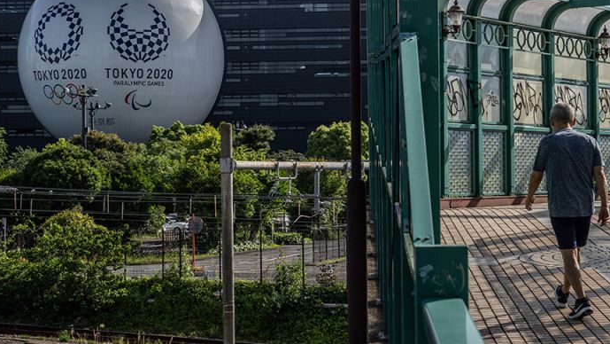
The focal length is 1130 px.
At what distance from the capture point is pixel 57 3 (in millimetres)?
74863

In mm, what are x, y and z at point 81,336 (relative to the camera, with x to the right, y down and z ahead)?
(-5652, 4152, 28719)

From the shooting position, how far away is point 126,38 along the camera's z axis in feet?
240

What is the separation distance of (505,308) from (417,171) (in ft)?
15.2

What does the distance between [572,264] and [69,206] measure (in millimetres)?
38243

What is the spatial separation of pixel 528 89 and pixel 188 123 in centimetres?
6416

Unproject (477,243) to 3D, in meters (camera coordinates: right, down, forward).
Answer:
(1.76, 0.73, 11.45)

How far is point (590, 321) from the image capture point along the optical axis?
24.9 ft

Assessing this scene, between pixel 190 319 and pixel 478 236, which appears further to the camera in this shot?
pixel 190 319

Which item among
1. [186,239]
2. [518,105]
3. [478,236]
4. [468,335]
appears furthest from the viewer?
[186,239]

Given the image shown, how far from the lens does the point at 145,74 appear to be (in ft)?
242

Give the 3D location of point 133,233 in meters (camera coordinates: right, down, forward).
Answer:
(-6.67, 2.40, 44.20)

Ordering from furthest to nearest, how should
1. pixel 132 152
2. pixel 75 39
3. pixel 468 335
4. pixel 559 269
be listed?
pixel 75 39 > pixel 132 152 > pixel 559 269 > pixel 468 335

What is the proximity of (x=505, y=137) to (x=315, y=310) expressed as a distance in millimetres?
13226

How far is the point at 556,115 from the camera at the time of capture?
318 inches

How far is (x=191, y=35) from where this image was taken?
7651 centimetres

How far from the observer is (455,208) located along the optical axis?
15315 millimetres

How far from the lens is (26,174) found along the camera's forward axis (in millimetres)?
46101

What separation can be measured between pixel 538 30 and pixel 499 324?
968 centimetres

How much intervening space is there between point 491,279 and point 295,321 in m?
19.4

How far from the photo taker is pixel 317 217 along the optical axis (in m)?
41.8

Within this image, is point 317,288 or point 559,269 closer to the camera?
point 559,269

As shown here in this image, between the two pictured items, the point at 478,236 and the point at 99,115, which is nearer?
the point at 478,236
